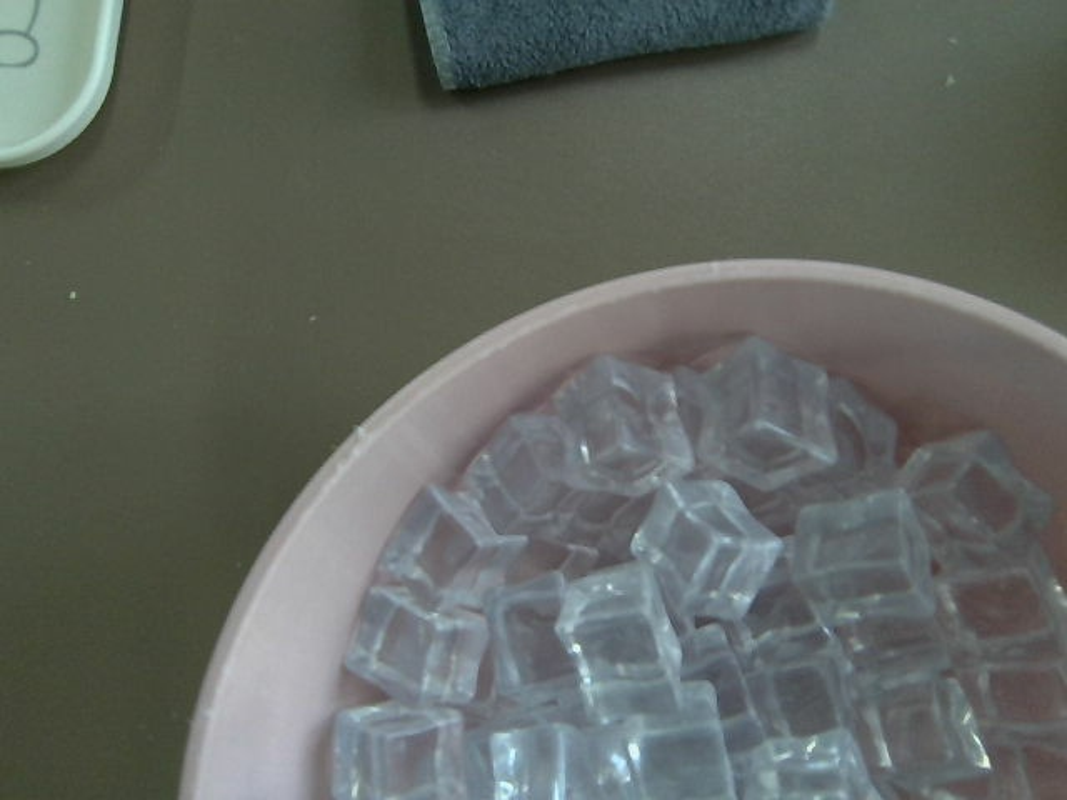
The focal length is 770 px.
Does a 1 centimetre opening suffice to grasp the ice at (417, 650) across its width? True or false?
false
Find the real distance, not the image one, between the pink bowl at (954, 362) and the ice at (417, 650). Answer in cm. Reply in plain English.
The vector from the pink bowl at (954, 362) to the ice at (417, 650) has a length of 12.7 centimetres.
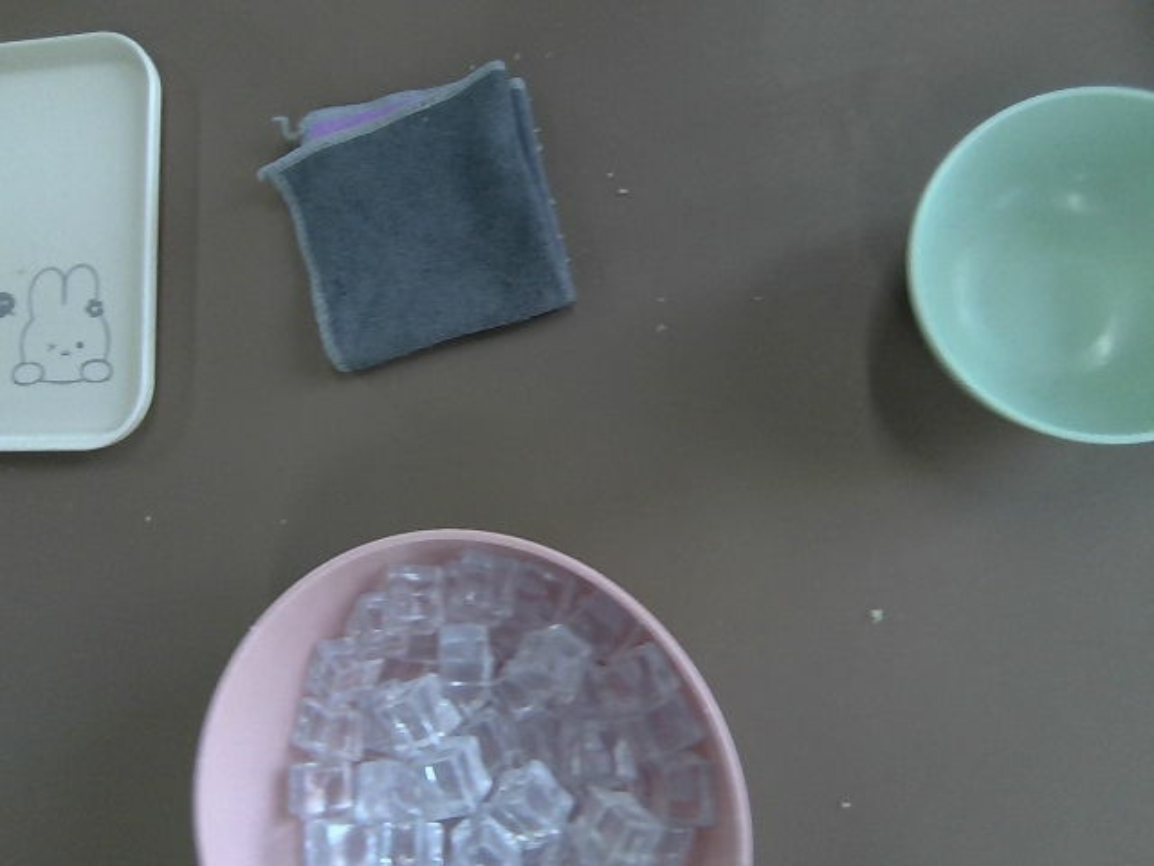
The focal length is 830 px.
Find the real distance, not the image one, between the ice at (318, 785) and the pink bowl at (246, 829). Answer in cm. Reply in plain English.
The vector from the ice at (318, 785) to the pink bowl at (246, 829) has a length of 3.2 centimetres.
